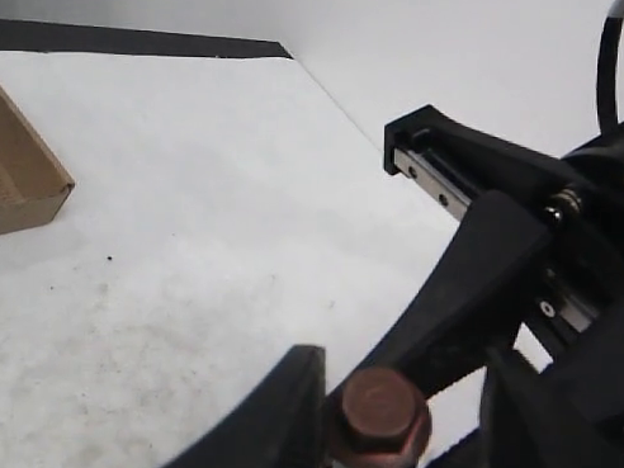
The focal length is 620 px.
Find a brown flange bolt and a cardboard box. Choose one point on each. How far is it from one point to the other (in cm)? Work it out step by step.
Brown flange bolt: at (379, 430), depth ~ 11.1 cm
Cardboard box: at (33, 185), depth ~ 45.2 cm
Difference across the image ~ 26.6 cm
Depth difference = 45.2 - 11.1 = 34.1 cm
Total distance = sqrt(difference across the image**2 + depth difference**2) = sqrt(26.6**2 + 34.1**2) = 43.2 cm
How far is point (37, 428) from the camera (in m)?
0.36
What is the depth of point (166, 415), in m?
0.41
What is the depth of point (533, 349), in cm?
74.5
